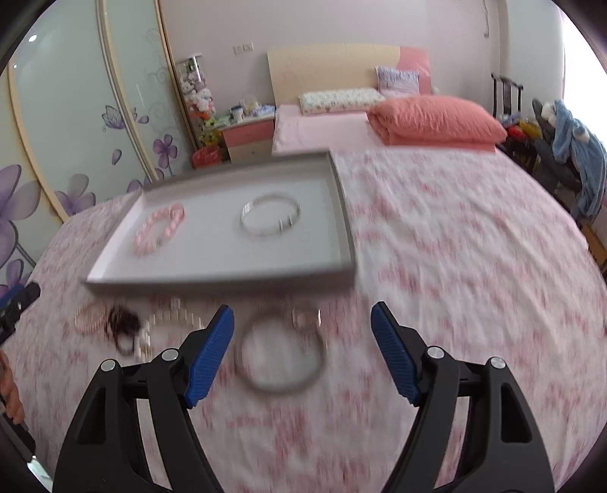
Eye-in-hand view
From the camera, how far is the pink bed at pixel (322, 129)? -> approx. 127 centimetres
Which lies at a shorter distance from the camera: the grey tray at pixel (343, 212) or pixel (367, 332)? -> pixel (367, 332)
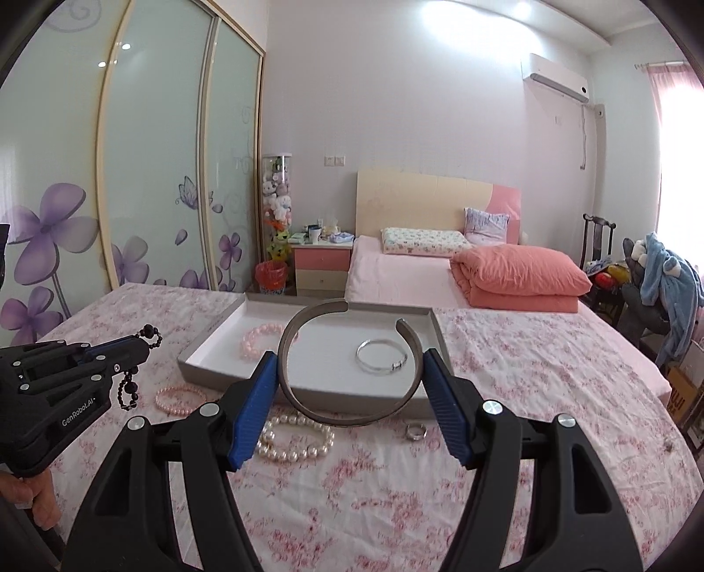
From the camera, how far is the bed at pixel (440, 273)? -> approx. 154 centimetres
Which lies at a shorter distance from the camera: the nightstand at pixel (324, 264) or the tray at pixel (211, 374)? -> the tray
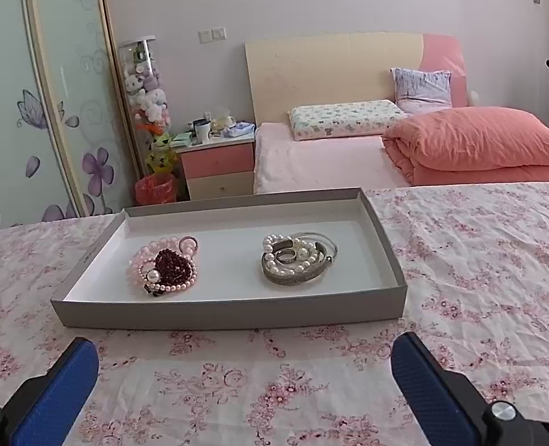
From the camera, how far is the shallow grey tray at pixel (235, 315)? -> approx. 28 centimetres
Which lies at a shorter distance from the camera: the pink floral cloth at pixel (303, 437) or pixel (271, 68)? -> the pink floral cloth at pixel (303, 437)
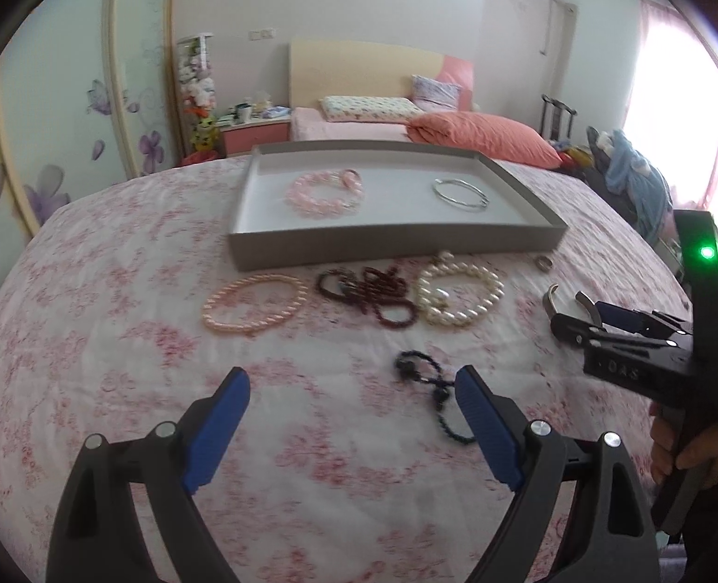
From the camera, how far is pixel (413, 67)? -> approx. 167 centimetres
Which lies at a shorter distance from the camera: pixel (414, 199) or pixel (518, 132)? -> pixel (414, 199)
